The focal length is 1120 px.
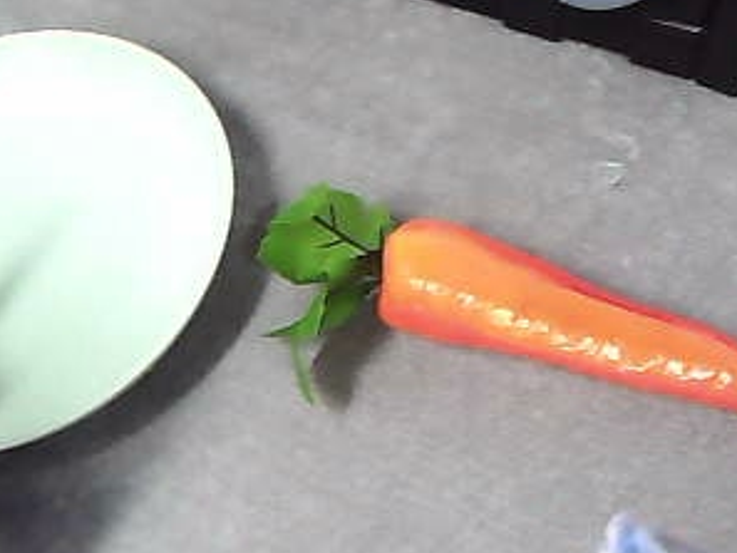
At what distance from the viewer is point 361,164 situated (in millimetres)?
446

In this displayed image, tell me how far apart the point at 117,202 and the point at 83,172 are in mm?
26

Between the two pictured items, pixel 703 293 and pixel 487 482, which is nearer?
pixel 487 482

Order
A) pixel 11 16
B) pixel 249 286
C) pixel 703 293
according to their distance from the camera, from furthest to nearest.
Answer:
1. pixel 11 16
2. pixel 249 286
3. pixel 703 293

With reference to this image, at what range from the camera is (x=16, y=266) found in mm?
444

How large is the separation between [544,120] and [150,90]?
157mm

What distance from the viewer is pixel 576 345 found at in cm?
37.3

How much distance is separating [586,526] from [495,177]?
0.14m

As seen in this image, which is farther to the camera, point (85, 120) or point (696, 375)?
point (85, 120)

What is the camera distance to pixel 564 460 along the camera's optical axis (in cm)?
37.4

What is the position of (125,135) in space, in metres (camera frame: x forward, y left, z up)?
(0.464, 0.102, 0.060)

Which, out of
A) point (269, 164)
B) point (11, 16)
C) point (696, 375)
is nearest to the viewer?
point (696, 375)

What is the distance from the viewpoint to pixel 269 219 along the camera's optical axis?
0.44 meters

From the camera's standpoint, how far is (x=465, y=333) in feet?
1.26

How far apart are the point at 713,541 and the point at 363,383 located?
12.2 cm

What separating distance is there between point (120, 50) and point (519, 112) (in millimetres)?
164

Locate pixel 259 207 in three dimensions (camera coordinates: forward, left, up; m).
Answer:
(0.444, 0.043, 0.028)

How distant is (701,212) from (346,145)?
134 millimetres

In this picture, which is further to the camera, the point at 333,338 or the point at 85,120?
the point at 85,120

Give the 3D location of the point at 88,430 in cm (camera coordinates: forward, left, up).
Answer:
(40.3, 10.3, -5.7)

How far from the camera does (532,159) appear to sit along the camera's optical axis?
436 millimetres

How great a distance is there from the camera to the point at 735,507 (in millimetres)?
359

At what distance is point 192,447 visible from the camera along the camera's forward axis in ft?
1.29
